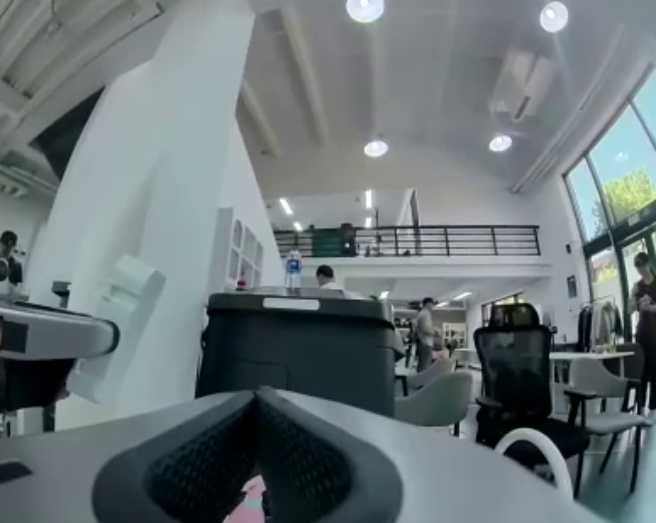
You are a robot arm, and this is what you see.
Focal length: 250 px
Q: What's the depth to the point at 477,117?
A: 504.4 centimeters
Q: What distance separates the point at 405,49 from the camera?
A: 393.7 centimeters
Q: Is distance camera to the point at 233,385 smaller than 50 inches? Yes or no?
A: yes
